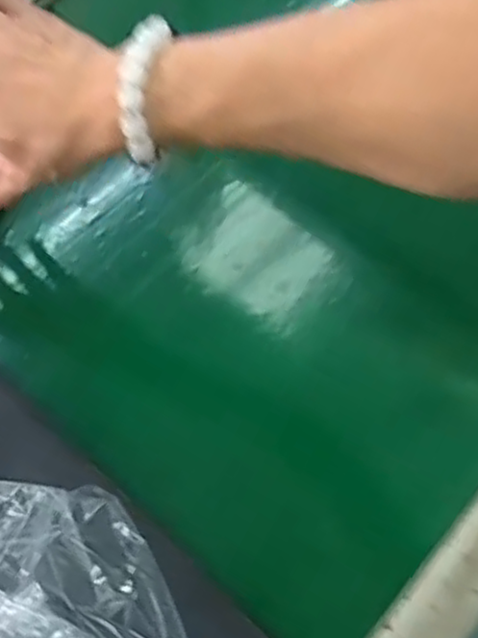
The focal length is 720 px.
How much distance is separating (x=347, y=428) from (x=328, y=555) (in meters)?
0.148

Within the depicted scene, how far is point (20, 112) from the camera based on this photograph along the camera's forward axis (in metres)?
0.351

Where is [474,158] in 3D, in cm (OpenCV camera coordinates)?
(8.7, -5.9, 28.4)

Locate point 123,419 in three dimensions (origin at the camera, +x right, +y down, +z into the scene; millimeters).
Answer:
(-126, 109, 770)

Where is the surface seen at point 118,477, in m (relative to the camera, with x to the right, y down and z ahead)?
(-0.135, 0.178, 0.789)

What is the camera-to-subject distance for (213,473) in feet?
2.646

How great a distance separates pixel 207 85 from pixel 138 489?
0.585 meters

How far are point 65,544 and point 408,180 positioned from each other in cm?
24.9

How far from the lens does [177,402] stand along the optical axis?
2.540 feet

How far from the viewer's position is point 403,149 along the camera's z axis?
295 millimetres

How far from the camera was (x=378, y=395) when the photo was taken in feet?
2.681

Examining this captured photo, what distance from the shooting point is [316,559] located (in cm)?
82.4

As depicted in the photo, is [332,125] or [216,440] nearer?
[332,125]

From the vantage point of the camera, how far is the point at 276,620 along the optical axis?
0.840 m

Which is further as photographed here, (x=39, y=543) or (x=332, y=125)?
(x=39, y=543)

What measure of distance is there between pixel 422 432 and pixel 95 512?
0.505 m

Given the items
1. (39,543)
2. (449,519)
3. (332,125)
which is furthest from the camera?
(449,519)

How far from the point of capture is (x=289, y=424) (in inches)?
31.29

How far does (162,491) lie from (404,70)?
629 mm

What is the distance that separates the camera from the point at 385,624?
41.5 centimetres

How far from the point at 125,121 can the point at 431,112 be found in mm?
133

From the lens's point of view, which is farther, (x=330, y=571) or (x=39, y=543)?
(x=330, y=571)

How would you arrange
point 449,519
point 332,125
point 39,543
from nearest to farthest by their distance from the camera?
1. point 332,125
2. point 39,543
3. point 449,519
